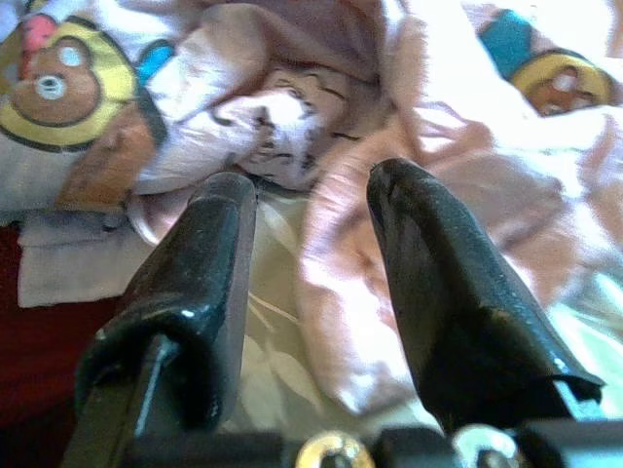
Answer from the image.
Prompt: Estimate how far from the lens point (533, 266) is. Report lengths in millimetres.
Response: 198 millimetres

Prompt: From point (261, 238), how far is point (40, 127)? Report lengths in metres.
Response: 0.131 metres

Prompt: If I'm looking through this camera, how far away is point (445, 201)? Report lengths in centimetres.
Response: 7.1 centimetres

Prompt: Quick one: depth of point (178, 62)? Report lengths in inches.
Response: 8.9 inches

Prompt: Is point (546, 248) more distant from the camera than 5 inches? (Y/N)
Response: Y

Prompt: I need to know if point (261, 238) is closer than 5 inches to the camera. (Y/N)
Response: N

